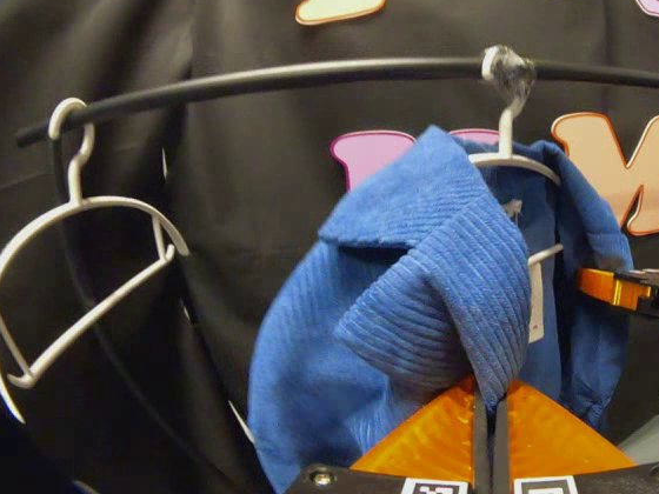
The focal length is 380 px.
<question>In this image, is the blue shirt at 394,296 over 300 millimetres away from the camera? (yes/no)</question>
<answer>No.</answer>
<question>Which of the two, the rail at 300,79 or pixel 198,45, is further from the camera? Reply in plain English.</question>
<answer>Pixel 198,45 is more distant.</answer>
<question>how far between the blue shirt at 394,296 and the rail at 300,79
Reply in plain English.</question>
<answer>Close to 189 millimetres.</answer>
<question>how far away is pixel 358,117 from the camera in this shot
Reply in plain English.</question>
<answer>Looks like 616 millimetres.</answer>
